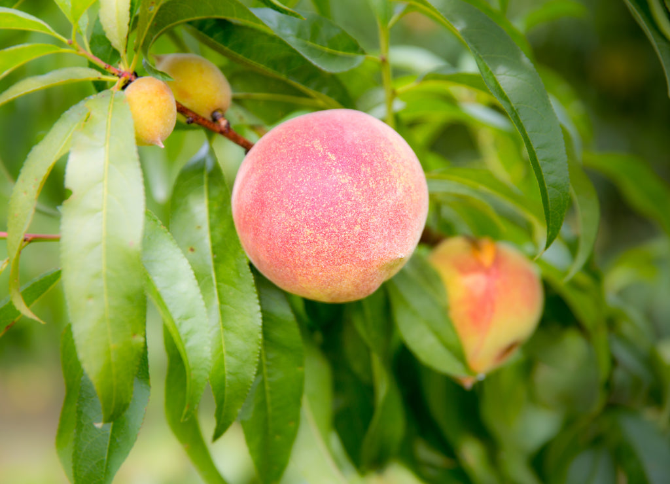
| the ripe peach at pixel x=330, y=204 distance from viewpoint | 260 millimetres. |
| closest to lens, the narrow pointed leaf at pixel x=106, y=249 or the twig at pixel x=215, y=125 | The narrow pointed leaf. |
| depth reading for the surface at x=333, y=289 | 271 millimetres. |
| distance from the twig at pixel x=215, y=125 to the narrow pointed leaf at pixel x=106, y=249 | 83 millimetres. |
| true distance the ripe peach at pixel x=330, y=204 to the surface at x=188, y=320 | 62 millimetres. |
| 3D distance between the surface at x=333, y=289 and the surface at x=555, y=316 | 189 millimetres. |
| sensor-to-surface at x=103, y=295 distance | 230 millimetres. |
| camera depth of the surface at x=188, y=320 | 254 millimetres. |
